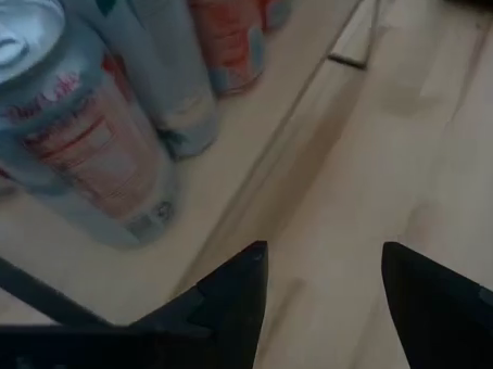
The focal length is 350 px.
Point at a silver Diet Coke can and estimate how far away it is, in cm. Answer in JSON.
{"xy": [46, 115], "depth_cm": 11.9}
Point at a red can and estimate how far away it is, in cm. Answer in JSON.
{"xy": [226, 17], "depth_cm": 21.1}
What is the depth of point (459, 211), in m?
0.377
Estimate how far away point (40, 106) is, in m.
0.116
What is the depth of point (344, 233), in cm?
36.7
